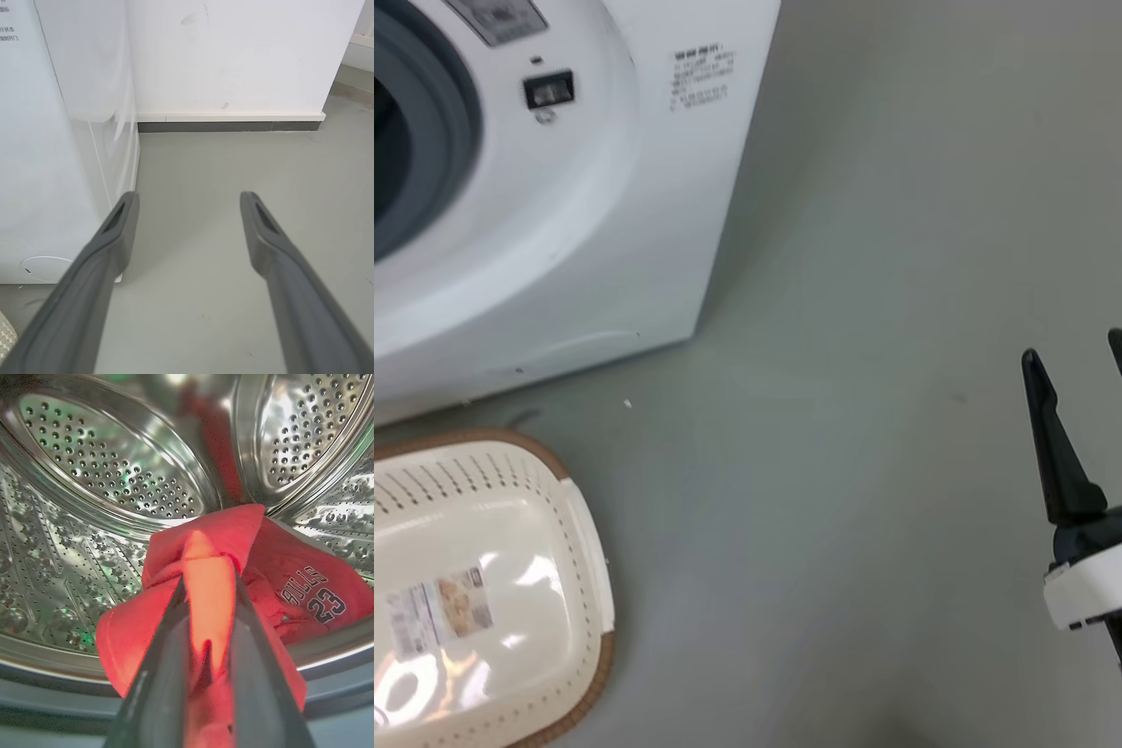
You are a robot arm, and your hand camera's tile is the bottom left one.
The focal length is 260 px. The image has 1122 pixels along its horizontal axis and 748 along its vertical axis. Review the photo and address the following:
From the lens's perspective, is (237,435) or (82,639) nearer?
(82,639)

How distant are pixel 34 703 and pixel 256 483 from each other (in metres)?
0.43

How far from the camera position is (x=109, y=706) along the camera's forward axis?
0.18 meters

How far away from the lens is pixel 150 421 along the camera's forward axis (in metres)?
0.40

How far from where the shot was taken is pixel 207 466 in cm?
44.7

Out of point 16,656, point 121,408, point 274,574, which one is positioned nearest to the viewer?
point 16,656

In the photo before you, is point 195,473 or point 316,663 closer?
point 316,663

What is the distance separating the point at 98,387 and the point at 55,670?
1.196 feet

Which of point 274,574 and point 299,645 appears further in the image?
point 274,574

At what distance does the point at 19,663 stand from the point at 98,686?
5.2 cm

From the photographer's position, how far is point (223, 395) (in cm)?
37.9

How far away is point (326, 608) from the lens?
0.811 feet

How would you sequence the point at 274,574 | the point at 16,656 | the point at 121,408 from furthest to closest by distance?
1. the point at 121,408
2. the point at 274,574
3. the point at 16,656

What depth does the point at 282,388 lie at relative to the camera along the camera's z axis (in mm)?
372

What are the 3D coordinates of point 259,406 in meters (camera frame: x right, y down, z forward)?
(0.116, -0.249, 0.392)

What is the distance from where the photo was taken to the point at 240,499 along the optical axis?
1.551 ft

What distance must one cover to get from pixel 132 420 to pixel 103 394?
49 mm

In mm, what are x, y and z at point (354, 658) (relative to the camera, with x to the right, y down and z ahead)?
(115, 68, 165)

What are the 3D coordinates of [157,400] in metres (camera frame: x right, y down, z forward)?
(-0.043, -0.238, 0.377)

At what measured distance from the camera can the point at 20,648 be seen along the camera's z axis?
17.7 centimetres

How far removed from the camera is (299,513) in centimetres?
42.3

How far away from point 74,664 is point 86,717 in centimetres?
3.6

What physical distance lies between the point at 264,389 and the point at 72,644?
0.42 m
